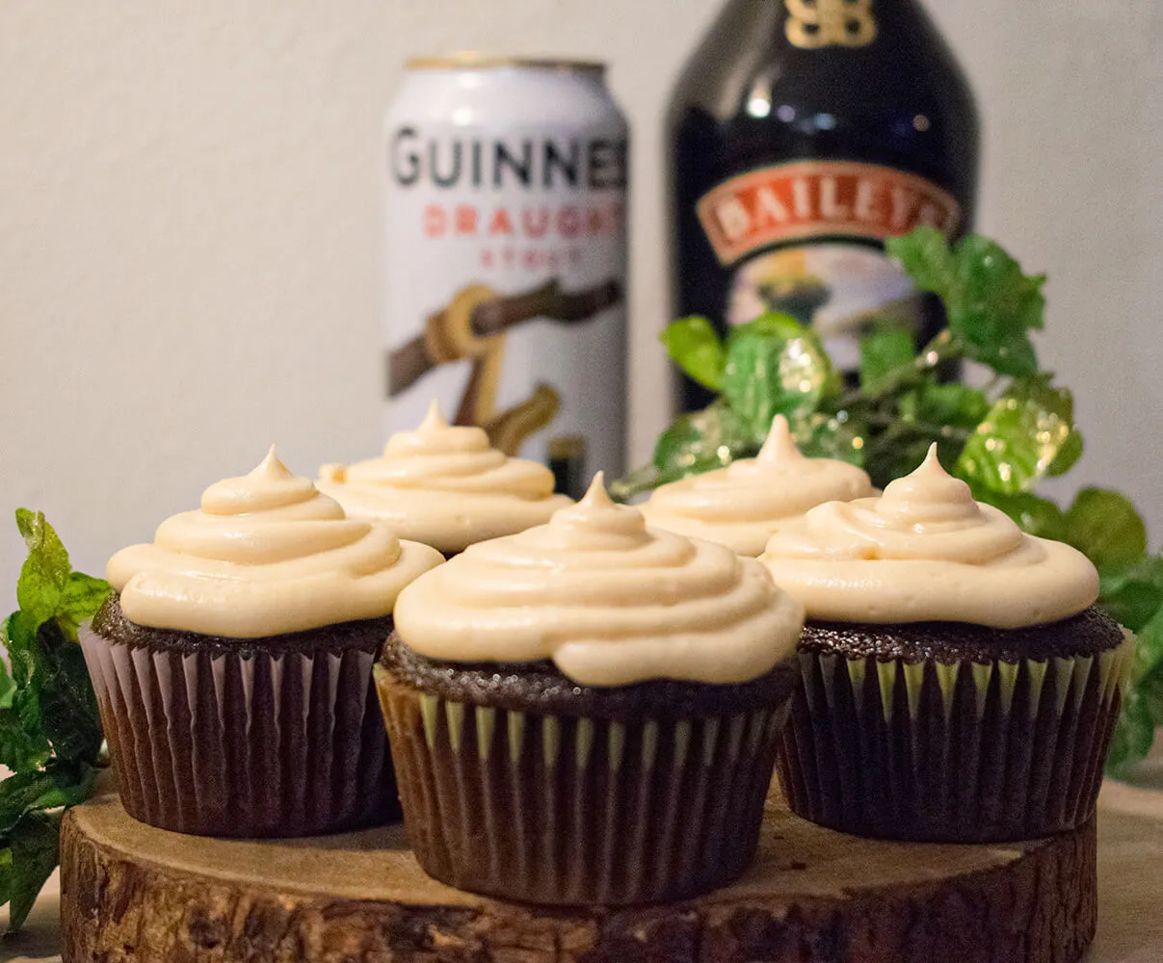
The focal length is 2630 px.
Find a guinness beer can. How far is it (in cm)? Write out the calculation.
Location: (511, 257)
Edge pixels: (489, 58), (570, 494)
Apparent size = sqrt((570 - 489)^2 + (494 - 58)^2) = 443 px
Physical size: about 12.1 cm
Depth = focal length * physical size / apparent size = 2630 * 12.1 / 443 = 71.8 cm
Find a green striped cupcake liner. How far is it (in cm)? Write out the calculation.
Location: (578, 799)
Edge pixels: (400, 786), (759, 813)
Apparent size = sqrt((759 - 400)^2 + (813 - 786)^2) = 360 px
Physical size: about 6.0 cm
Depth = focal length * physical size / apparent size = 2630 * 6.0 / 360 = 43.8 cm
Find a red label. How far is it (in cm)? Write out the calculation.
Location: (821, 204)
Edge pixels: (700, 214), (951, 197)
Apparent size = sqrt((951 - 700)^2 + (214 - 197)^2) = 252 px
Physical size: about 6.9 cm
Depth = focal length * physical size / apparent size = 2630 * 6.9 / 252 = 72.0 cm
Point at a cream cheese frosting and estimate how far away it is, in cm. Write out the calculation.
Location: (605, 603)
Edge pixels: (403, 592), (801, 613)
Apparent size = sqrt((801 - 403)^2 + (613 - 592)^2) = 399 px
Physical size: about 6.6 cm
Depth = focal length * physical size / apparent size = 2630 * 6.6 / 399 = 43.5 cm
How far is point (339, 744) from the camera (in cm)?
47.9
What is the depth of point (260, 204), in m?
0.880
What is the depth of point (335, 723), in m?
0.477
